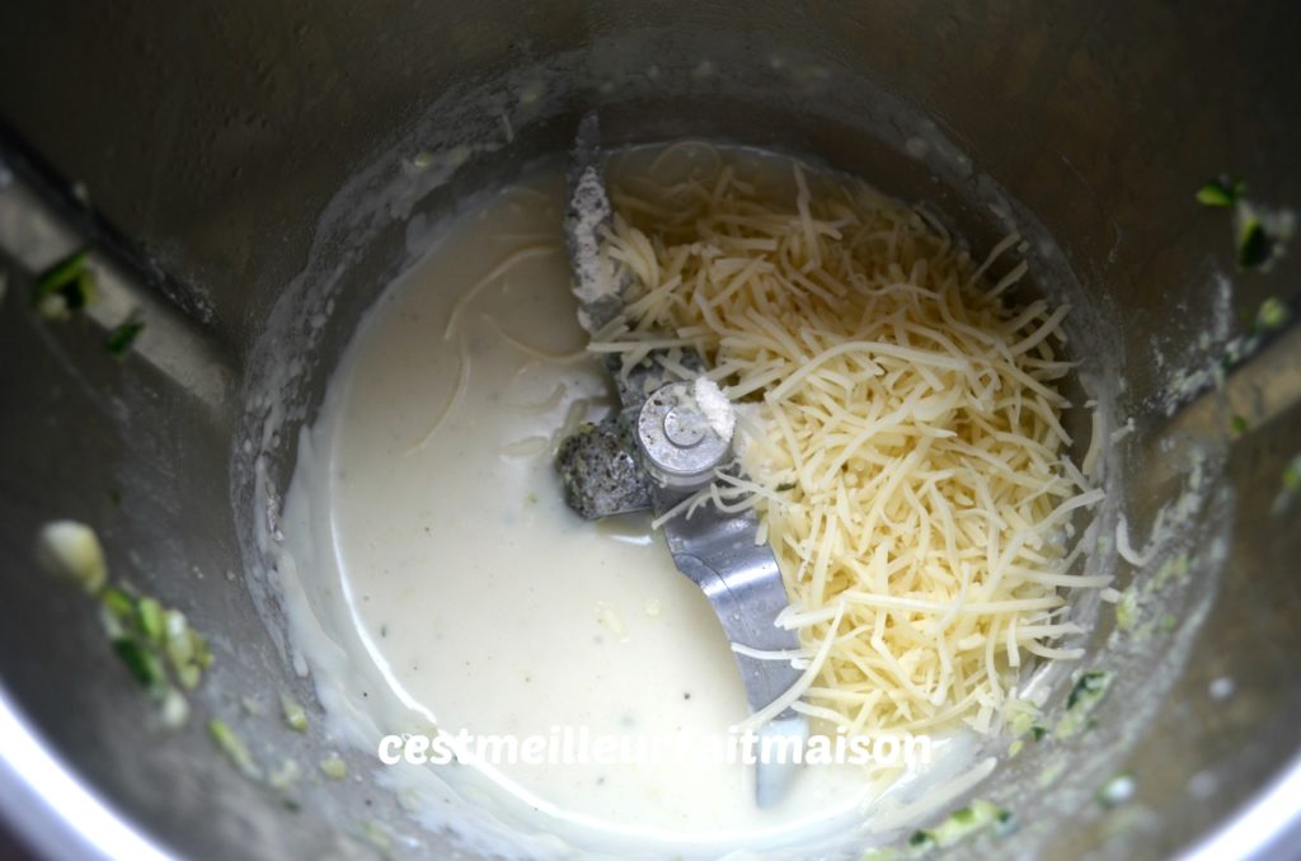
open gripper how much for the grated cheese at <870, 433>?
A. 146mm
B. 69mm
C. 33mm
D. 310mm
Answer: B
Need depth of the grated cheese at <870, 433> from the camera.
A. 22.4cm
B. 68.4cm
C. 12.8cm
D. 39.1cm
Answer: A
